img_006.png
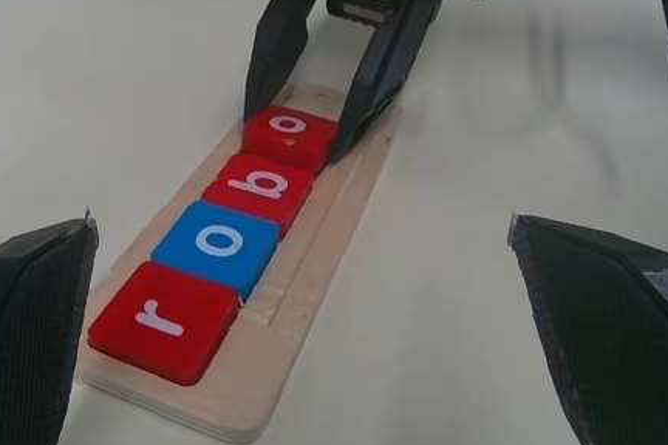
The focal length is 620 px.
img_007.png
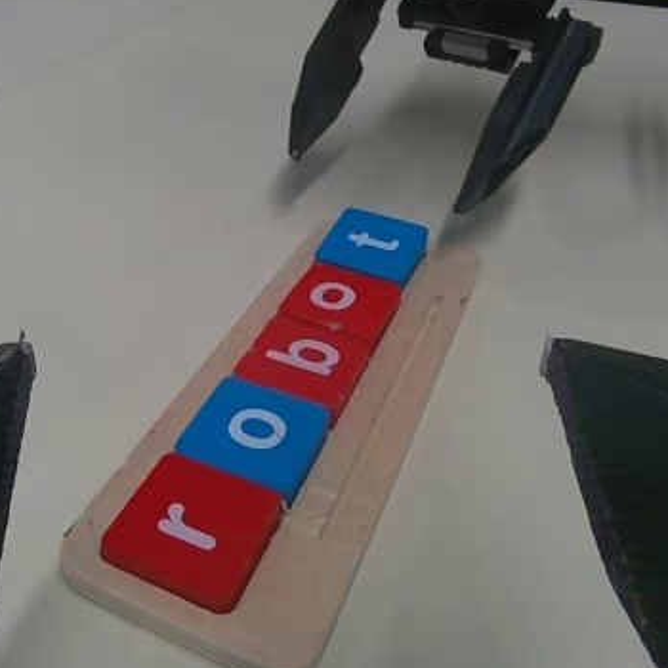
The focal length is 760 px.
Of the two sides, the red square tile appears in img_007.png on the left.
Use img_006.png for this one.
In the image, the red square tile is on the left.
